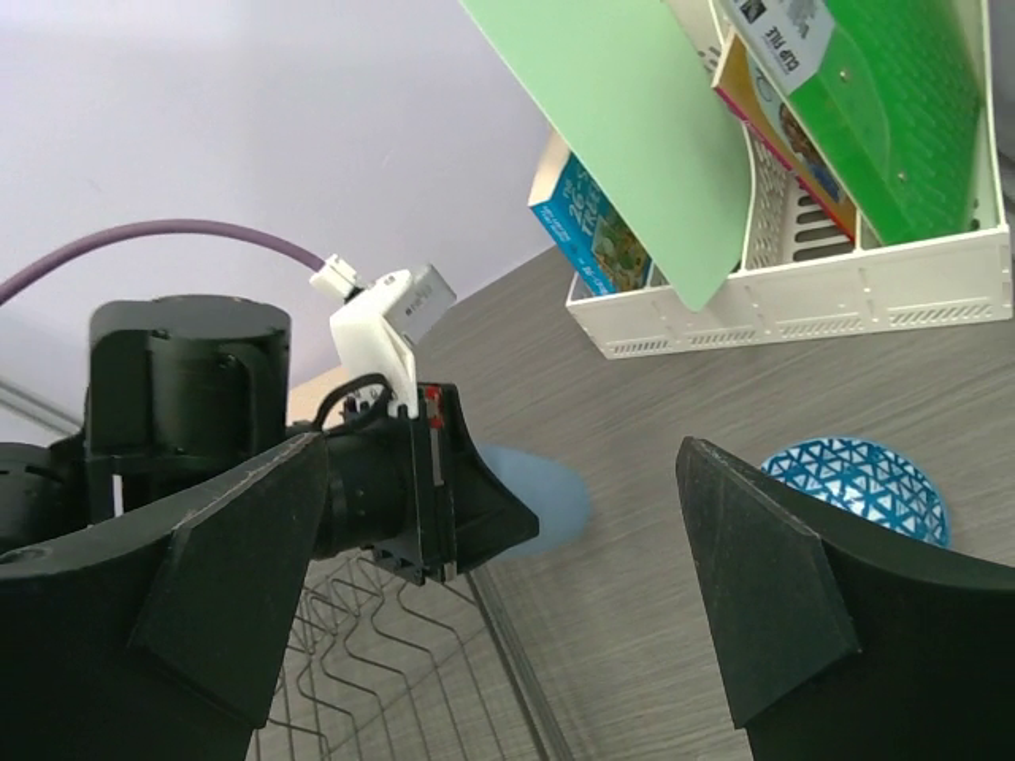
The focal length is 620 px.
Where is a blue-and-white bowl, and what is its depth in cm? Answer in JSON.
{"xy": [850, 474], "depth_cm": 40.5}
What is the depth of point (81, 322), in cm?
83.0
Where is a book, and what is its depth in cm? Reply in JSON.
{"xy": [573, 206], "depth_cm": 49.2}
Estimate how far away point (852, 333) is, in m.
0.488
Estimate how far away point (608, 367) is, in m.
0.619
